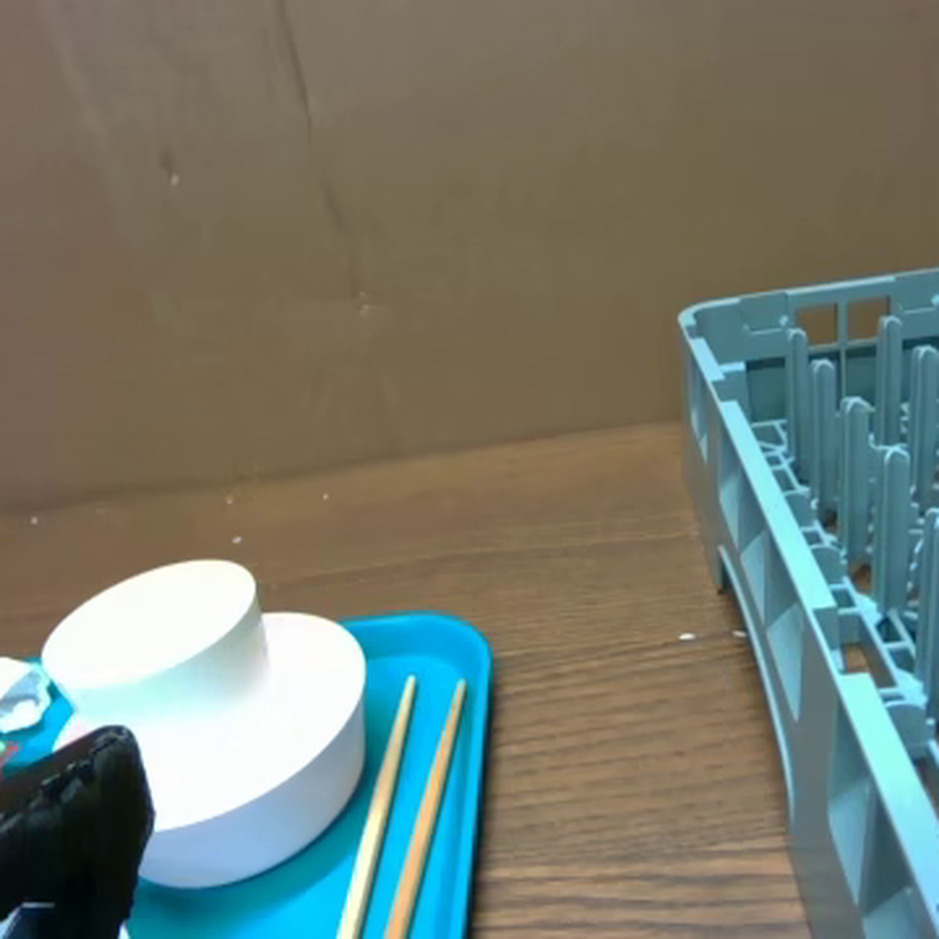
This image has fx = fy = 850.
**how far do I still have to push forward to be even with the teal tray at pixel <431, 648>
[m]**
approximately 0.265m

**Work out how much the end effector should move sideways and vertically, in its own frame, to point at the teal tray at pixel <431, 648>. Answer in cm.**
left 5.8cm; down 18.0cm

